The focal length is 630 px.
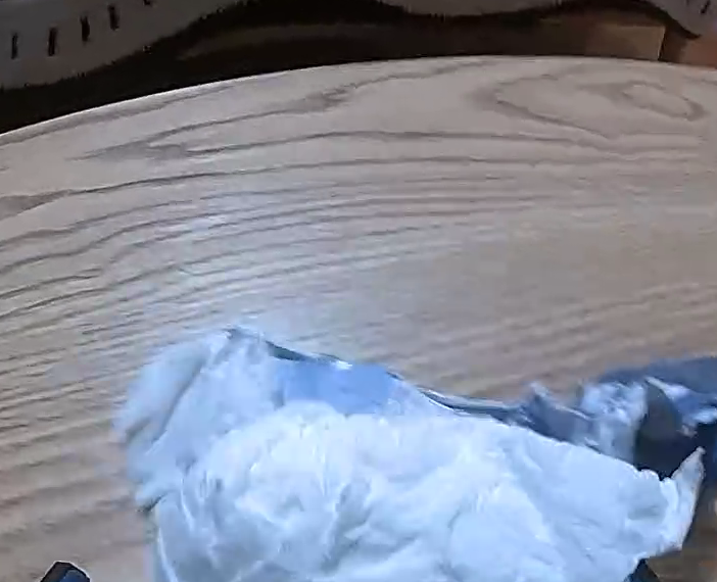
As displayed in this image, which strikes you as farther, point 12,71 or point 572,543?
point 12,71

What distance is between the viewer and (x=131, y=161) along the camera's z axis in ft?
0.697

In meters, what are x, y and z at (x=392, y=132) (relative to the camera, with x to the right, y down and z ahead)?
(0.013, -0.059, 0.228)

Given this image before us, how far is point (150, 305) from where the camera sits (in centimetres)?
17.0

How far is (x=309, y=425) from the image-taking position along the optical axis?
10.9 centimetres

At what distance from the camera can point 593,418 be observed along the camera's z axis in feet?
0.384

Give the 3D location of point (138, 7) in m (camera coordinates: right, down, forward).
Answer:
(-0.200, -0.273, 0.522)

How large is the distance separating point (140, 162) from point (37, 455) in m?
0.114

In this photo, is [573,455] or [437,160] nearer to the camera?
[573,455]

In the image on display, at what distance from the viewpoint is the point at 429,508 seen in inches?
3.74

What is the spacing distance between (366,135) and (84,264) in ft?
0.357

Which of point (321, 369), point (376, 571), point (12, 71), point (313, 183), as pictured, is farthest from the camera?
point (12, 71)

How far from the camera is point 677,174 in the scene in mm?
228

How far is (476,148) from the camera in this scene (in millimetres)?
225

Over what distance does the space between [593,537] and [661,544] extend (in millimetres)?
14

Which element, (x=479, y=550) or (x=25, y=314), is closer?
(x=479, y=550)

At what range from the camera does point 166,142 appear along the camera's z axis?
0.722ft

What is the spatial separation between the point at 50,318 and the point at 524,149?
173 mm

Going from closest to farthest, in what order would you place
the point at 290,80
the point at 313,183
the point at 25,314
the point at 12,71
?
the point at 25,314 → the point at 313,183 → the point at 290,80 → the point at 12,71

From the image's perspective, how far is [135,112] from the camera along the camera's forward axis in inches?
9.19

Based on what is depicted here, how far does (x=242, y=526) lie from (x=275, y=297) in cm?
8.6

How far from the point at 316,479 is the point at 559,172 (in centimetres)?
16.4

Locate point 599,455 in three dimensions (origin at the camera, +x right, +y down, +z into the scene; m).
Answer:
(0.044, 0.029, 0.105)
